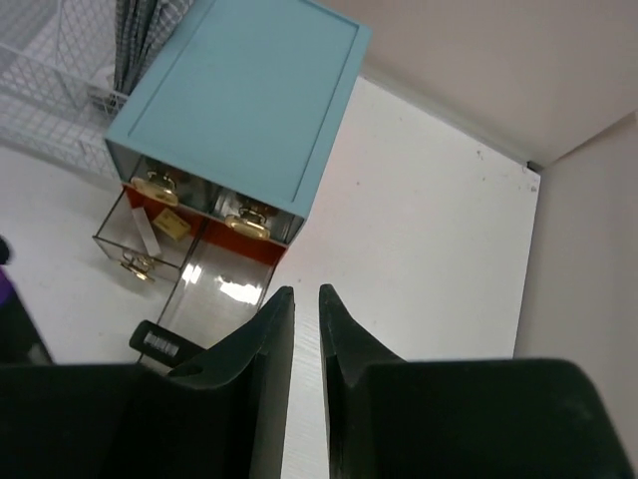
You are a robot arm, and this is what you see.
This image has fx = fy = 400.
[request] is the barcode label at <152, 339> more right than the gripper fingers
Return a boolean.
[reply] False
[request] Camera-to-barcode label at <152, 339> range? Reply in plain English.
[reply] Roughly 319 mm.
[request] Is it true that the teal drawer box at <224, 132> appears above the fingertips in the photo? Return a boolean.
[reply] True.
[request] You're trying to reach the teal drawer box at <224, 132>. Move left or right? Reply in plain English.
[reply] That's left.
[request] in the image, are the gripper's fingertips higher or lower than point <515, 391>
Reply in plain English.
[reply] In the image, the gripper's fingertips appear higher than point <515, 391>.
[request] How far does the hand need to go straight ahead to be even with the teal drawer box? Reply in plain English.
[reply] Roughly 190 mm.
